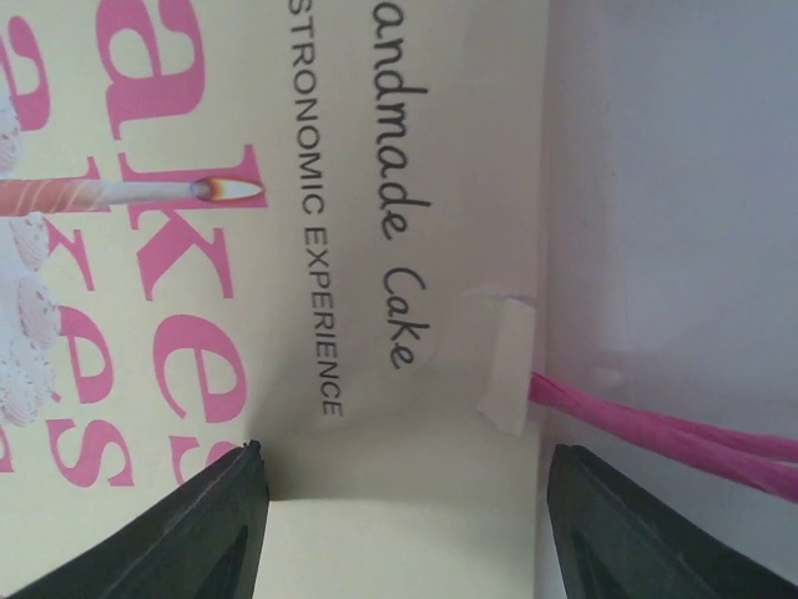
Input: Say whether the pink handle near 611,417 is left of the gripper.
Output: No
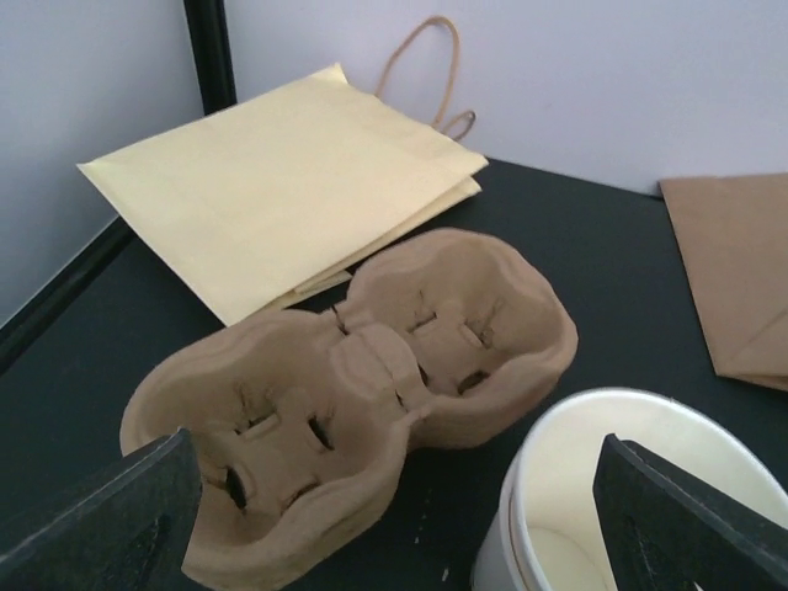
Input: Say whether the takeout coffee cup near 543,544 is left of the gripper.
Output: No
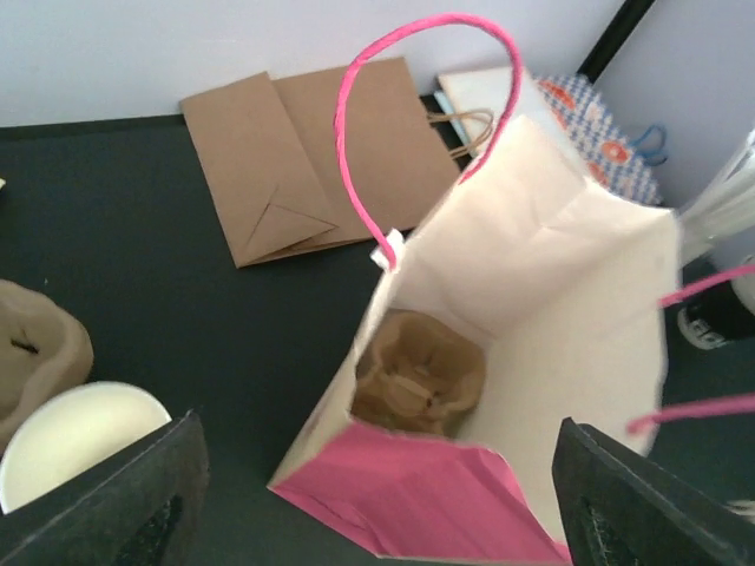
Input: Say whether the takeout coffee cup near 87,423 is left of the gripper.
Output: Yes
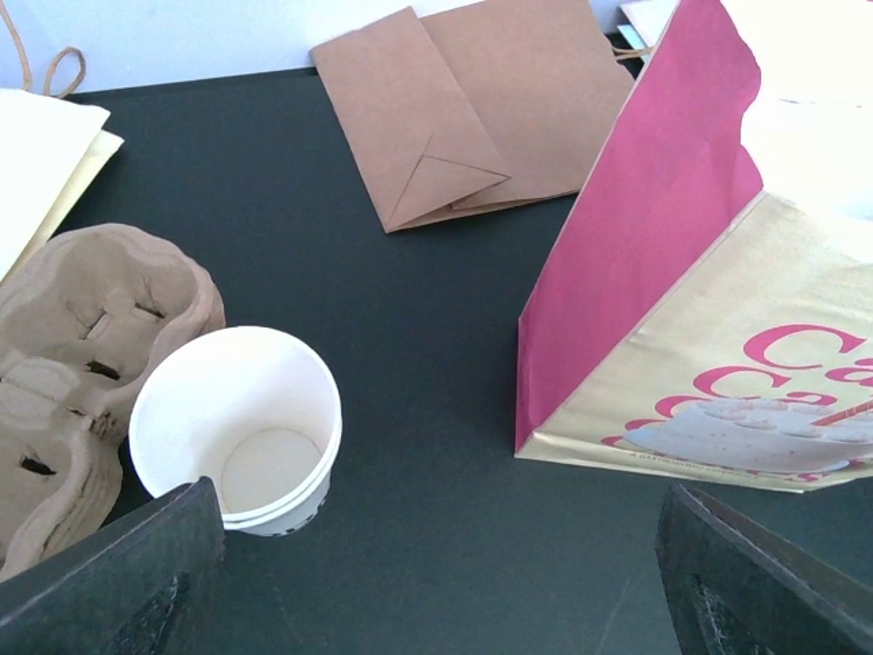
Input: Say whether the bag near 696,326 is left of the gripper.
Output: No
